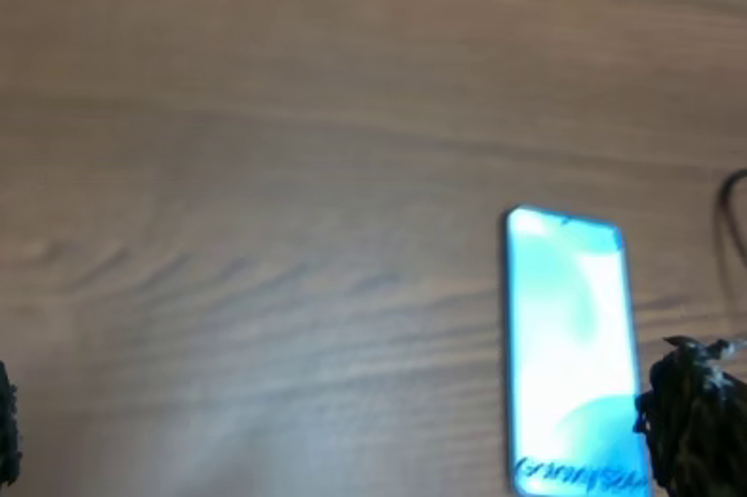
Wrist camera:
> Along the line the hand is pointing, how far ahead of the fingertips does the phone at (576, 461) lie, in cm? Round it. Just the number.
15
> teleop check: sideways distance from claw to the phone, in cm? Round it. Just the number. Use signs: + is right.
13
